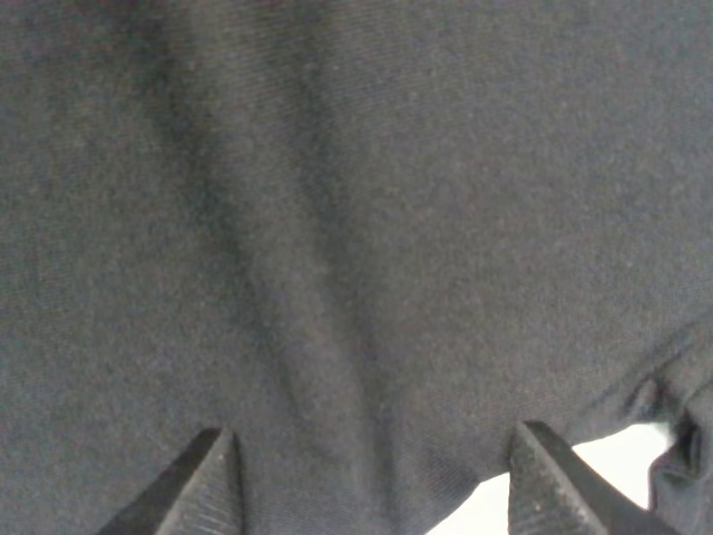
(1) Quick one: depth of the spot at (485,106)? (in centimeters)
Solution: 12 cm
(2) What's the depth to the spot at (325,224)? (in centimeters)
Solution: 12 cm
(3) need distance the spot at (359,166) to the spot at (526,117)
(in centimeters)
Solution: 3 cm
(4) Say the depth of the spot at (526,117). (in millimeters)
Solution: 123 mm
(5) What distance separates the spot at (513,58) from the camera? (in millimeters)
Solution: 119 mm
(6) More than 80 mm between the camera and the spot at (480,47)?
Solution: yep
